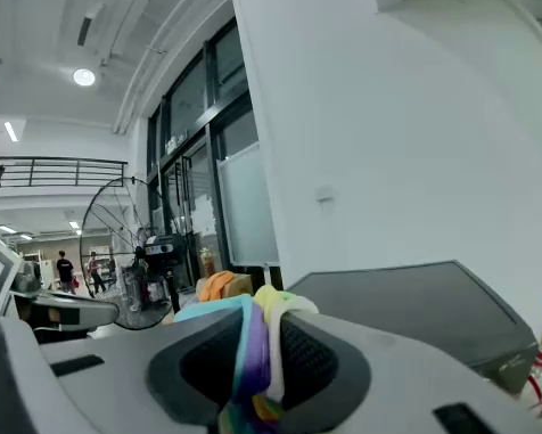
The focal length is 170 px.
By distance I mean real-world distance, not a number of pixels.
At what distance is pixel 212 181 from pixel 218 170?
169 mm

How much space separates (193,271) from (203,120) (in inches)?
88.80

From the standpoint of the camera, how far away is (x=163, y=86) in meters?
3.057

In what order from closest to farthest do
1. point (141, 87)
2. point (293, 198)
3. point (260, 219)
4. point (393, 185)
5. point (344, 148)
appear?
1. point (393, 185)
2. point (344, 148)
3. point (293, 198)
4. point (260, 219)
5. point (141, 87)

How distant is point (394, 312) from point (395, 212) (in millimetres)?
650

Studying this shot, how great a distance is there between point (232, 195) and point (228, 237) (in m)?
0.502

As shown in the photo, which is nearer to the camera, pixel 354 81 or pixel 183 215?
pixel 354 81

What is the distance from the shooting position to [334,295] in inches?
18.56

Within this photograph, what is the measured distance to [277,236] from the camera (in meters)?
1.169

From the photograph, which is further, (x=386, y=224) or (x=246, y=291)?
(x=246, y=291)

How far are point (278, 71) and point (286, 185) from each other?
0.928 m

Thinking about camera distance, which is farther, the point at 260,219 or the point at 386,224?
the point at 260,219

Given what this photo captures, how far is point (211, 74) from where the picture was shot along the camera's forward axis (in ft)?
7.550

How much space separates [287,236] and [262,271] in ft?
2.812

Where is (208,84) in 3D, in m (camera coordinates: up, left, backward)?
(2.109, 0.956, -2.266)

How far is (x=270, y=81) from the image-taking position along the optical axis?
117.6 centimetres

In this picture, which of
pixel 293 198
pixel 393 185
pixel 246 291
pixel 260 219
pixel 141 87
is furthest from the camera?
pixel 141 87

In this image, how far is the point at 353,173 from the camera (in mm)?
896

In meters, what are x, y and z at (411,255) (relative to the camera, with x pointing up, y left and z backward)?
(-0.190, -0.714, -0.732)

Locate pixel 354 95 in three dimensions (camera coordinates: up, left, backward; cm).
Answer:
(71.5, -49.7, -84.9)

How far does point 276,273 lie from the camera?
184.6 centimetres

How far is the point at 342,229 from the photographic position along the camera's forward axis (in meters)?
0.946

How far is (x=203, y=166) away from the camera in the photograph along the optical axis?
7.507 feet
